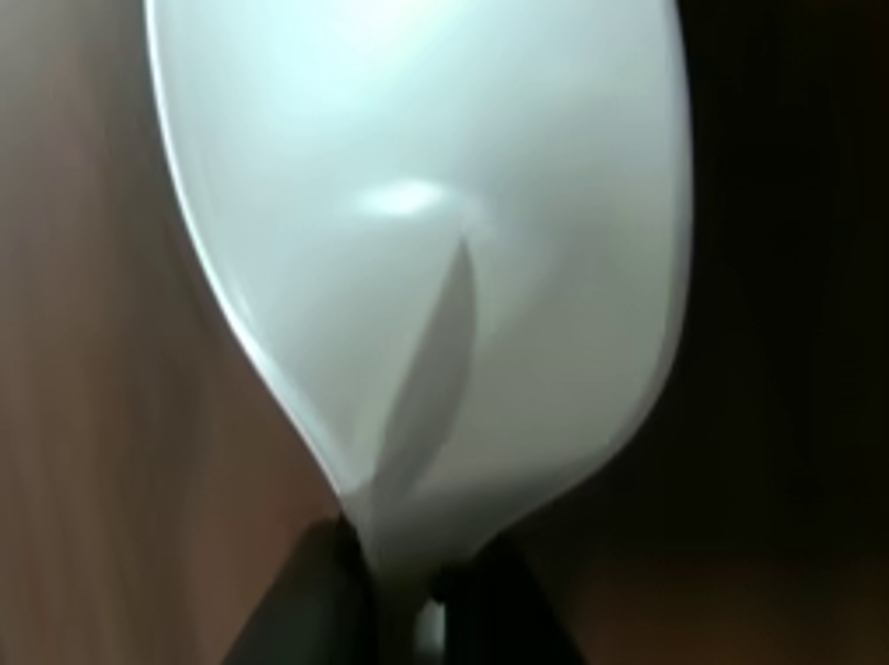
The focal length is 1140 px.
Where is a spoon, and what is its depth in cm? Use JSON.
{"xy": [421, 85], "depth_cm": 7.9}
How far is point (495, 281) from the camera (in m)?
0.09
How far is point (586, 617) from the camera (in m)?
0.11
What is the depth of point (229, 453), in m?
0.10
